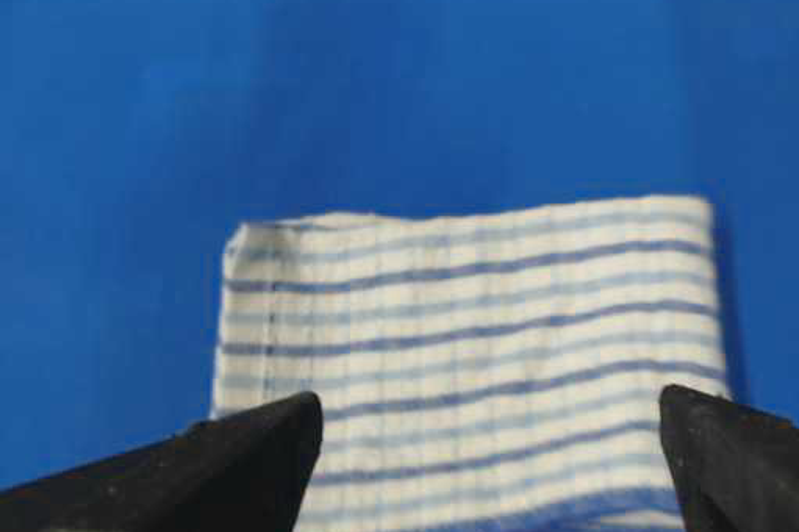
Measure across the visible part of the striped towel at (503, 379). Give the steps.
True span ≈ 17.4 cm
Endpoints: (215, 395), (723, 368)
Apparent span = sqrt((723 - 215)^2 + (395 - 368)^2) = 509 px
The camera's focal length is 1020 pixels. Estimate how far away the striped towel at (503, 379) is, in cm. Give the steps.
Distance from the camera = focal length * true span / apparent span = 1020 * 17.4 / 509 = 34.9 cm
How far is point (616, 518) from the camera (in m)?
0.32
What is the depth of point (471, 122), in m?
0.43
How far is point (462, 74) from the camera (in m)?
0.45
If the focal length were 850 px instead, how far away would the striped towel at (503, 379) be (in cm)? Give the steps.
Distance from the camera = focal length * true span / apparent span = 850 * 17.4 / 509 = 29.1 cm
